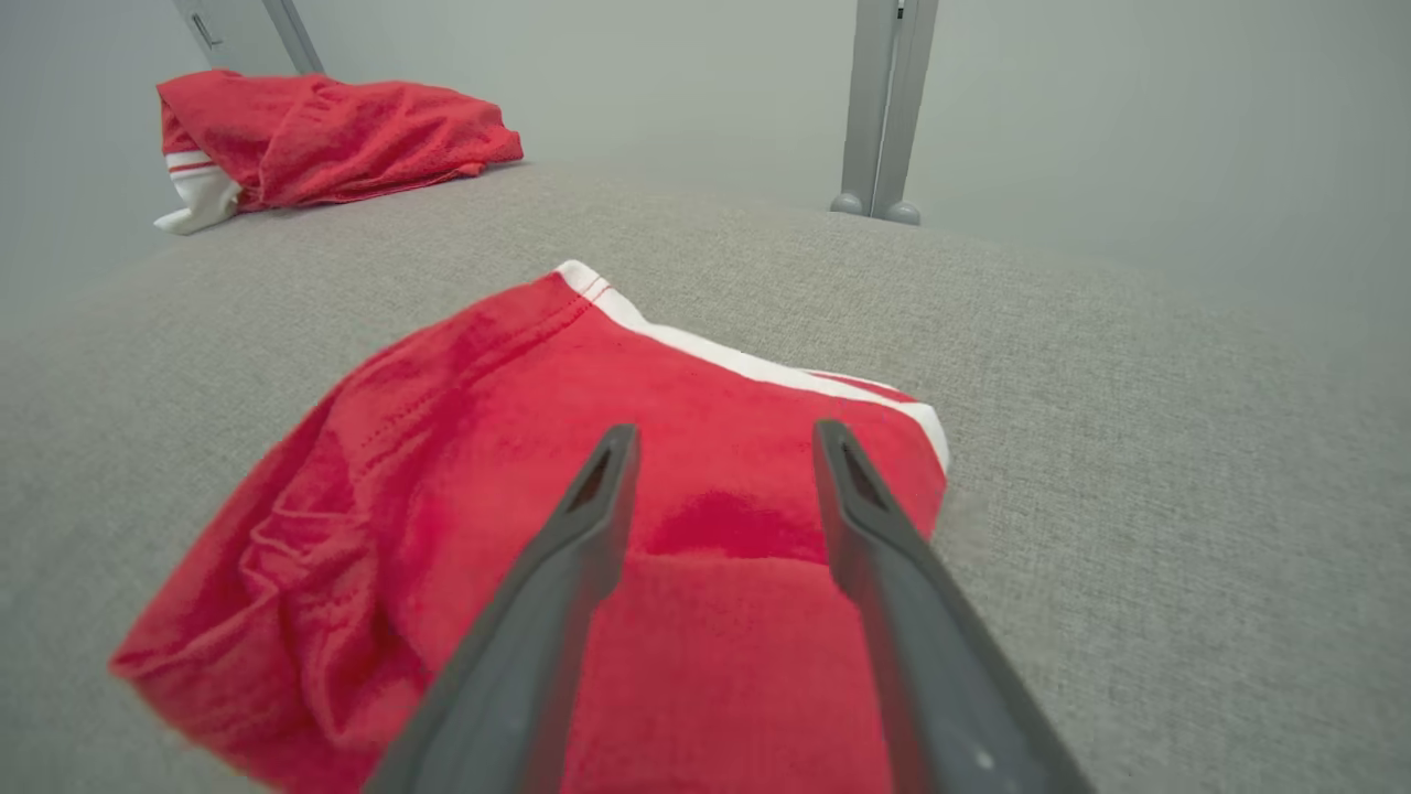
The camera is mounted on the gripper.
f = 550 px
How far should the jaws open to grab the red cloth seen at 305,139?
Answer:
About 8.5 centimetres
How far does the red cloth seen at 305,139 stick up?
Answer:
About 8.2 centimetres
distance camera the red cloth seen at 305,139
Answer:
About 37.8 centimetres
